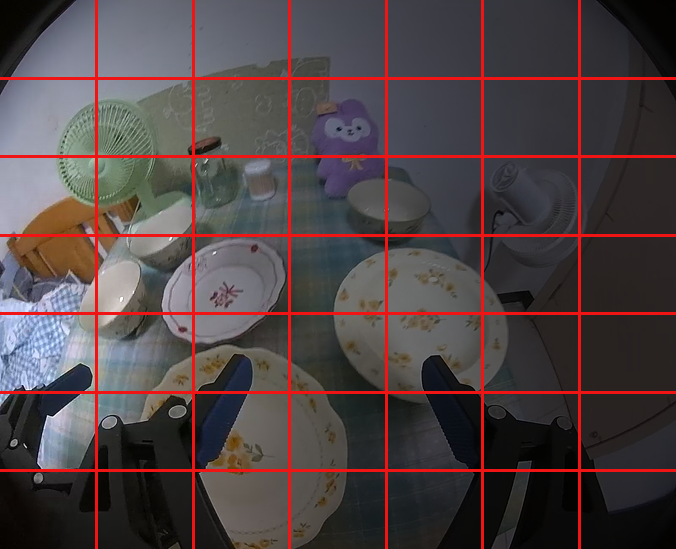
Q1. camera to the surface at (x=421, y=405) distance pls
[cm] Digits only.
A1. 24.2

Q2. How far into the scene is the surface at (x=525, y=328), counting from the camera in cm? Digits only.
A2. 109.5

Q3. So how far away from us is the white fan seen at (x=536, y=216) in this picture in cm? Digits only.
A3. 48.6

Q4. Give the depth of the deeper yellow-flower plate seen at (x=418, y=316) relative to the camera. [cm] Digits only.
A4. 30.6

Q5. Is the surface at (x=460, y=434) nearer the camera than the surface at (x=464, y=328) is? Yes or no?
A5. Yes.

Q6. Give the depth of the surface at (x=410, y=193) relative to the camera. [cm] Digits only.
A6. 38.9

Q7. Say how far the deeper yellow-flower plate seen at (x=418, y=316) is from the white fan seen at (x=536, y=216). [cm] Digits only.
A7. 48.5

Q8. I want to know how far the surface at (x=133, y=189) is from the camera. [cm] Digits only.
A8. 35.0

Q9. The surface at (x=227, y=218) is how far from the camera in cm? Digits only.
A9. 46.6

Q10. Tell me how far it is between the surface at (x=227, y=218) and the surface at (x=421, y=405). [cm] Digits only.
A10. 45.6

